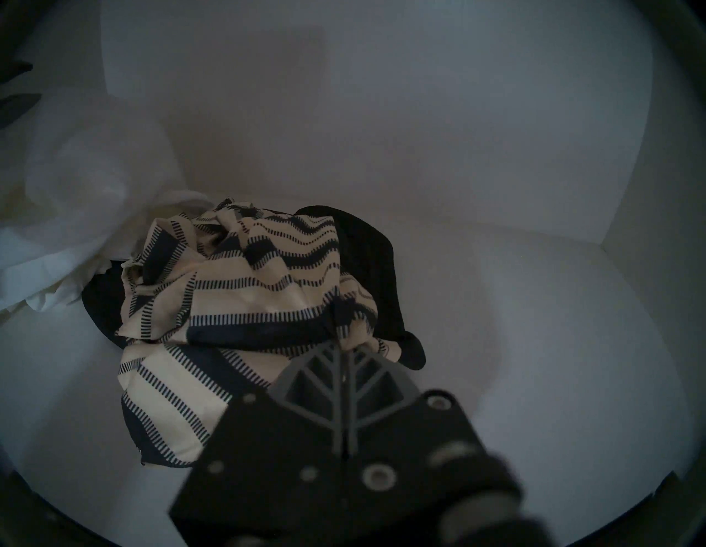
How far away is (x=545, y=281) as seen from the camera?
12.28 inches

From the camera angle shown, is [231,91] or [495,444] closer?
[495,444]

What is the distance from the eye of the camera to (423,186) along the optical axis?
16.45 inches

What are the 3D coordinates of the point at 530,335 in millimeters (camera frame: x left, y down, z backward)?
(-176, 64, -243)

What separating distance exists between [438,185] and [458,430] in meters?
0.405

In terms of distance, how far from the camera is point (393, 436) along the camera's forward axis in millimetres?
61

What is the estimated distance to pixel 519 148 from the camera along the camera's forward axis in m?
0.348

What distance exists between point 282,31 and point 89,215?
0.345 meters

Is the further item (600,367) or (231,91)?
(231,91)

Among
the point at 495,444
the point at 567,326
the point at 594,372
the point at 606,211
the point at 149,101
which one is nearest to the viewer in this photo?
the point at 495,444

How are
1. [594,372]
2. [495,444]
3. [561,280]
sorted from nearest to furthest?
[495,444] < [594,372] < [561,280]

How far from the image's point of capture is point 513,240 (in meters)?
0.392

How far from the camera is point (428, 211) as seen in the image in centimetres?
44.0

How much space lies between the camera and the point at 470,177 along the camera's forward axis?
39.1 cm

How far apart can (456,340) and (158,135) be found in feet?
1.330

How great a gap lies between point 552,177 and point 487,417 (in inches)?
14.25

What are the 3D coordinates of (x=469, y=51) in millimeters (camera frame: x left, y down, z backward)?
(-154, -279, -295)

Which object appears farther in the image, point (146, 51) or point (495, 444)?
point (146, 51)

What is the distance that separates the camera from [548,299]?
284mm

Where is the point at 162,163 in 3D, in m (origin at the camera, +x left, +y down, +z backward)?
(0.221, -0.126, -0.289)

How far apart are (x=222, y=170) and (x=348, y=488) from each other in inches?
21.62

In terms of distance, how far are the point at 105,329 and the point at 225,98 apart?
1.271ft

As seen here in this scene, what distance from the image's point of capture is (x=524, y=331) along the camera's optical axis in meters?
0.247
